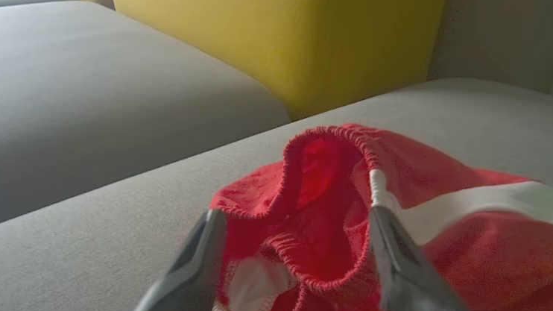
Prompt: What's the depth to the spot at column 544, row 14 in centimetres? Digits only.
Response: 55.9

Prompt: Who's farther from the camera here, the spot at column 359, row 291 or the spot at column 450, row 57?
Response: spot at column 450, row 57

Prompt: I'm trying to tell which is farther from the camera, the spot at column 193, row 288 or the spot at column 121, row 174.
Response: spot at column 121, row 174

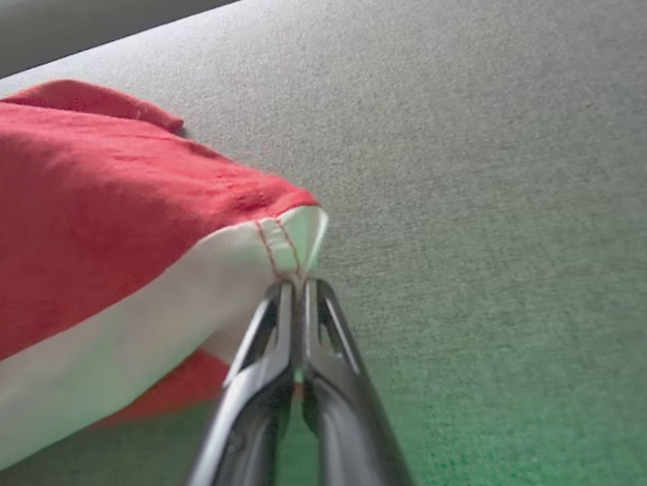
Prompt: What's the depth to the spot at column 590, row 162 in centimetres? Digits only.
Response: 15.7

Prompt: I'm trying to tell which is farther from the camera, the spot at column 171, row 299 or the spot at column 399, row 266.
Response: spot at column 399, row 266

